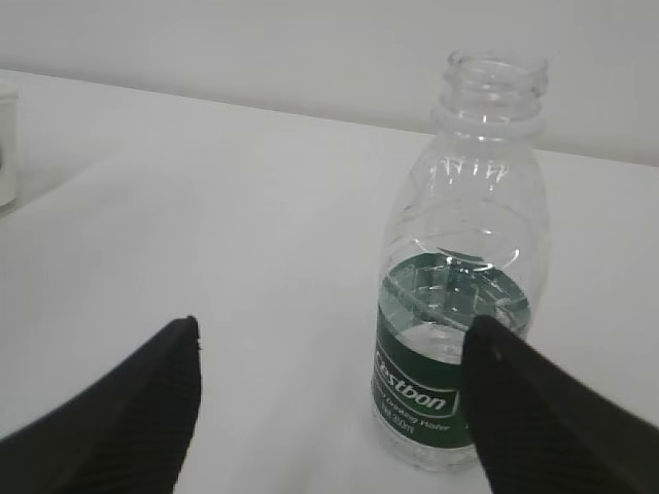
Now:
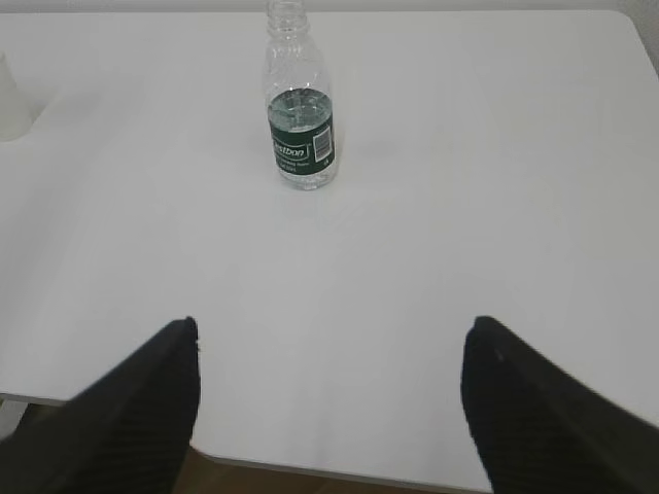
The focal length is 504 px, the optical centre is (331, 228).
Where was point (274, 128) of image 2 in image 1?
[385, 330]
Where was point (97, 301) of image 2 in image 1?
out of view
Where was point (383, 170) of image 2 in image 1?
hidden
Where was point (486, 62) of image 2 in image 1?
out of view
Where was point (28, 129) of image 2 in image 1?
[6, 227]
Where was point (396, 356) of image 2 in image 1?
out of view
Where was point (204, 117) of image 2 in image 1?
[264, 262]
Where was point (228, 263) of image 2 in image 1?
out of view
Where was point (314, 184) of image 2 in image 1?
[445, 466]
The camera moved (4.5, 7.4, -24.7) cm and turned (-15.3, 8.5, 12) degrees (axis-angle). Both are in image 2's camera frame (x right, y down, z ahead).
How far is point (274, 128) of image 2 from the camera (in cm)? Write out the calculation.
In image 1: (385, 330)
Lens distortion: small
Corrected for the turn = (385, 330) rotated by (15.3, -8.5, -12) degrees = (315, 189)
Shift in y = 189 − 128 = 61 px
Pixels from centre = 189 − 228 = -39 px
Depth = (focal length × move down − pixels from centre × move ahead) ÷ shift = (504 × 7.4 − (-39) × (-24.7)) ÷ 61 = (3729.6 − 963.3) ÷ 61 = 2766.3 ÷ 61 = 45.3 cm
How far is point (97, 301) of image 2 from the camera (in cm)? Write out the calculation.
In image 1: out of view, so can't triangulate
Depth by eye ≈ 42.8 cm
